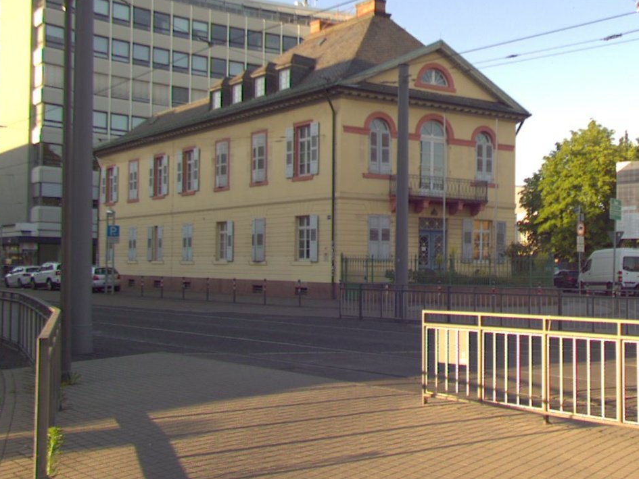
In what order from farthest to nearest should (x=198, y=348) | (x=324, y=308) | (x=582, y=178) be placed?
1. (x=582, y=178)
2. (x=324, y=308)
3. (x=198, y=348)

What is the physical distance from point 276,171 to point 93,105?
115 ft

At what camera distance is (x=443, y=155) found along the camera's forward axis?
31192 mm

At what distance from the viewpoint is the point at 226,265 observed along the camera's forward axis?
3580cm

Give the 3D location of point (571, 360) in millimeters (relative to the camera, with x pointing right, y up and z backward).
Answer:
(3890, -1835, -10016)

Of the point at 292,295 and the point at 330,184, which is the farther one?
the point at 292,295

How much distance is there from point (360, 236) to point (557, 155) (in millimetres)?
51211

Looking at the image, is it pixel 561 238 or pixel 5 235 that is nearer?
pixel 5 235

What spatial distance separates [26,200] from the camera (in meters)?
60.6

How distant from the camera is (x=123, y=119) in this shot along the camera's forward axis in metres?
63.4

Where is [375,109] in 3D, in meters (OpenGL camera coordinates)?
(2.48, 5.60, -29.73)

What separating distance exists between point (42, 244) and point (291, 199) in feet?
110

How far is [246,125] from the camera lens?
1367 inches

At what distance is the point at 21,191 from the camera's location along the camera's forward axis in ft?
202

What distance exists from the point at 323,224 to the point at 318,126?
422 cm

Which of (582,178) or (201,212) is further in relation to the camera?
(582,178)

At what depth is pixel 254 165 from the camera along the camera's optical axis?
33.8 meters

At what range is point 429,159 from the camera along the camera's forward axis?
30932 mm

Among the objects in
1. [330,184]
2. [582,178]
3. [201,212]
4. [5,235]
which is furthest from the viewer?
[582,178]

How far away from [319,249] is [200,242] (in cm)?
1022

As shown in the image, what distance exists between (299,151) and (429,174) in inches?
241

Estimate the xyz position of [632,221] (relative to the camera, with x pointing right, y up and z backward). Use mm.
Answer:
(24478, 1347, -50067)

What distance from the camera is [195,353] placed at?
38.9 feet
